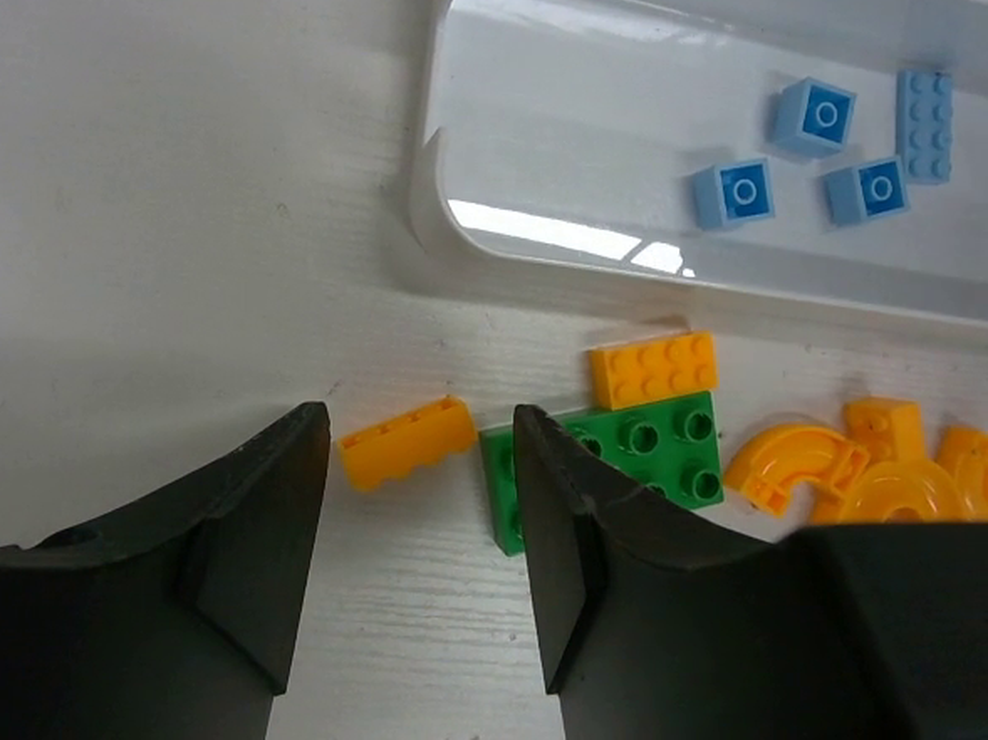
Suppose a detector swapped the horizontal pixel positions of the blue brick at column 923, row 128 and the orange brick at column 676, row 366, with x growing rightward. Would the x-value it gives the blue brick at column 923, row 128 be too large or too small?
too small
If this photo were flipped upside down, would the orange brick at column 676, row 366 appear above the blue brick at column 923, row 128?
yes
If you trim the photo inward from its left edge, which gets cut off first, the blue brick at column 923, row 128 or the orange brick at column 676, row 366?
the orange brick
